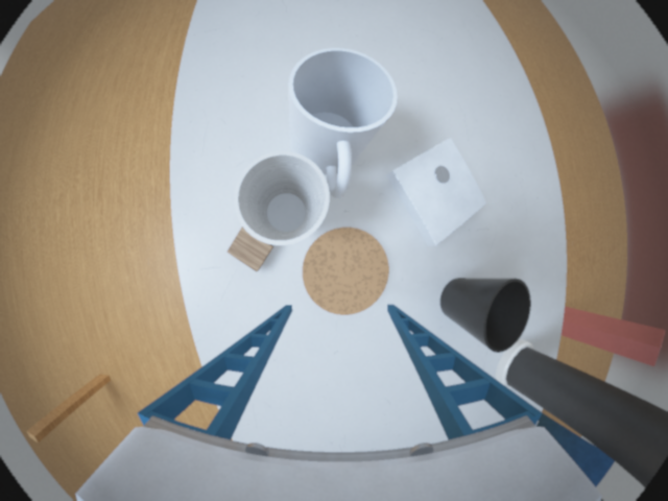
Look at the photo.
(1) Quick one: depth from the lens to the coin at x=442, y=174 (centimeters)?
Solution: 25.8 cm
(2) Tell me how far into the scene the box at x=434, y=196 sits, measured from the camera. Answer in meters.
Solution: 0.259 m
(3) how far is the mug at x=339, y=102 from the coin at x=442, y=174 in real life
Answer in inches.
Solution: 5.6 in
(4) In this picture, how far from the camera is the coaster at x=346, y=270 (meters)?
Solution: 0.264 m
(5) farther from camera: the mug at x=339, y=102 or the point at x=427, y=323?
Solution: the point at x=427, y=323
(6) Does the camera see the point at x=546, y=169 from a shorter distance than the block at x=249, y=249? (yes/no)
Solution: no
